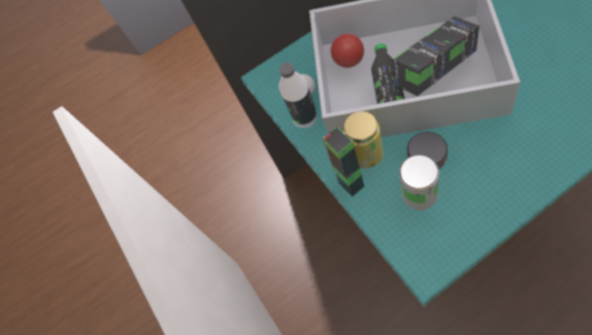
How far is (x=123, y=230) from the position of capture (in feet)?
3.099

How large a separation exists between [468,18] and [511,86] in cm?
30.8

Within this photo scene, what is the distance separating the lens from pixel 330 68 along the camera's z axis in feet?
4.156

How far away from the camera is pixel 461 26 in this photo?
113.5 cm

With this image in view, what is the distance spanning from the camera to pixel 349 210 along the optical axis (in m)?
1.094

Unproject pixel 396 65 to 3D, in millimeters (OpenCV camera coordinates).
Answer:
(212, -216, 1086)

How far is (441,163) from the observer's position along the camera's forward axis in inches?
42.00

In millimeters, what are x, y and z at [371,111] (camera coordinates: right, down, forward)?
(156, -114, 1060)

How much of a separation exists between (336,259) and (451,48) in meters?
1.106

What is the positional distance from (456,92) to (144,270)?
2.188 ft

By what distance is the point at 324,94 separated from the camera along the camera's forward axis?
1.106 m

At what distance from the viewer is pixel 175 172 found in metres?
2.345

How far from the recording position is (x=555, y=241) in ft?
6.040

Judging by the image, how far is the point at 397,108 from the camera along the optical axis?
1.056 meters

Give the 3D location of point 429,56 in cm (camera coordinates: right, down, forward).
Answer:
(28.0, -23.4, 107.3)
